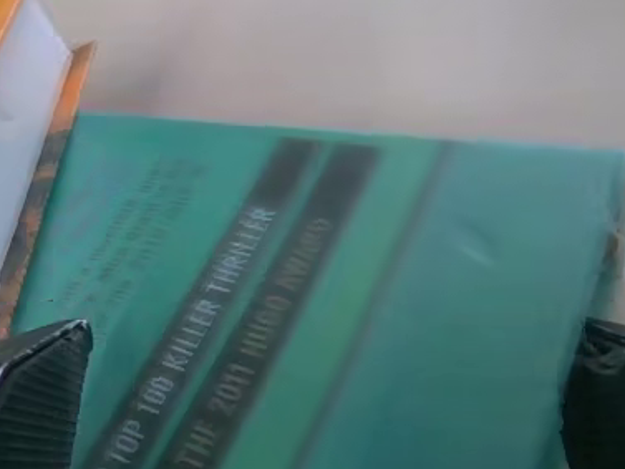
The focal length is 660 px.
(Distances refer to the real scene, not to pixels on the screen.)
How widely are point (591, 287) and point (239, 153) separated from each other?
0.235 feet

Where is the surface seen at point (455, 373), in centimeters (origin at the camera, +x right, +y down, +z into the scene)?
(2.0, 2.0, 9.3)

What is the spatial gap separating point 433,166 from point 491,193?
12 millimetres

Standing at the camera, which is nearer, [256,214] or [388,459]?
[388,459]

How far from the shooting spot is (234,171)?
0.132 m

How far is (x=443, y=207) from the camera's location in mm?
111

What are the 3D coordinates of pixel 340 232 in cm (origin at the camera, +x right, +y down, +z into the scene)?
(0.5, 0.0, 11.5)

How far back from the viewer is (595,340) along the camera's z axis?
0.282ft

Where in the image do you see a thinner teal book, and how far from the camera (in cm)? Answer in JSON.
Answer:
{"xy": [332, 406], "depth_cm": 9.6}

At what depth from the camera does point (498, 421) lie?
88mm

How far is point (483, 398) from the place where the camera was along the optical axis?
3.56 inches

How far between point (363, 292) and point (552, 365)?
1.20 inches

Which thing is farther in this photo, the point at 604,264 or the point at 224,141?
the point at 224,141

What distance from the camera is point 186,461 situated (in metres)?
0.098

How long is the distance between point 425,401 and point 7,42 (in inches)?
5.14

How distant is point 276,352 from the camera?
105 mm

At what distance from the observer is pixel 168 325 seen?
11.5cm

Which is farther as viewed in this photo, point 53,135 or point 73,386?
point 53,135
